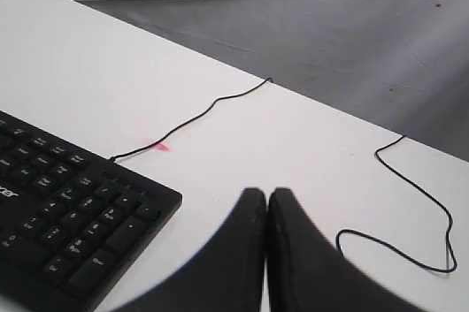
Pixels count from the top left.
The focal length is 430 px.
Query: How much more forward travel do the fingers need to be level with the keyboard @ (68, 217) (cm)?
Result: 18.0
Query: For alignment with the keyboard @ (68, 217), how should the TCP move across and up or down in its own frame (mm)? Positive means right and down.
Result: -142, 107
